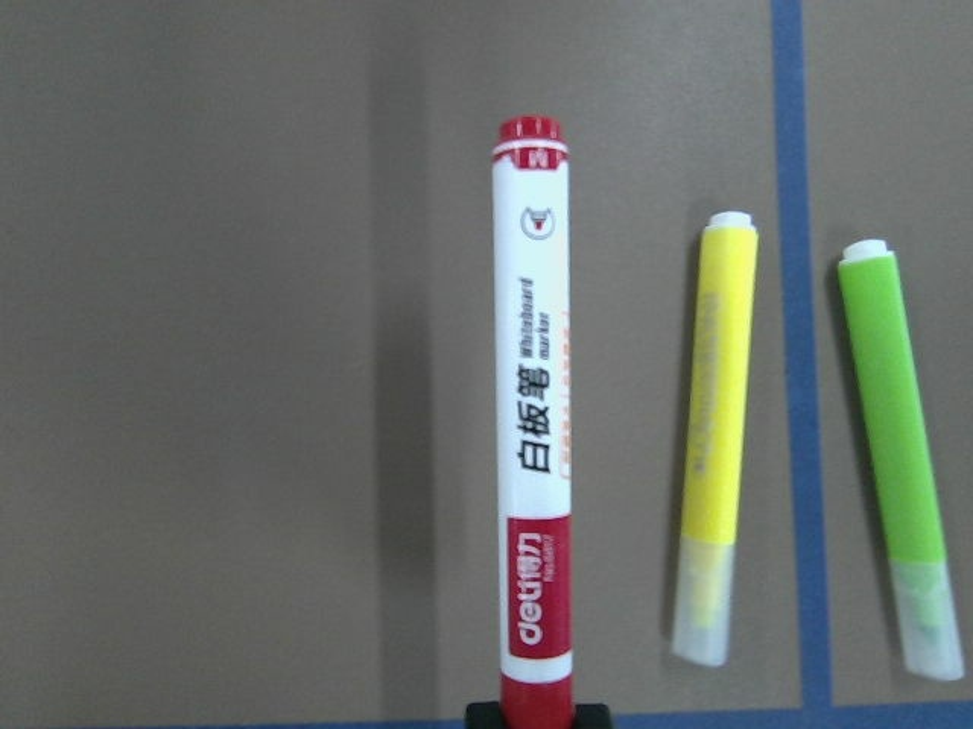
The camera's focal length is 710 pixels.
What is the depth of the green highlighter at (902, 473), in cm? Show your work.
Physical span ≈ 13.5 cm
Endpoints: (862, 240), (938, 679)
Span in the image = √((938 − 862)² + (679 − 240)²) = 446 px
Depth = focal length × physical span / span in the image = 710 × 13.5 / 446 = 21.5 cm
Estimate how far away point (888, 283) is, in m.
0.203
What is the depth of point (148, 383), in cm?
20.3
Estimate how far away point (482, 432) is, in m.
0.209
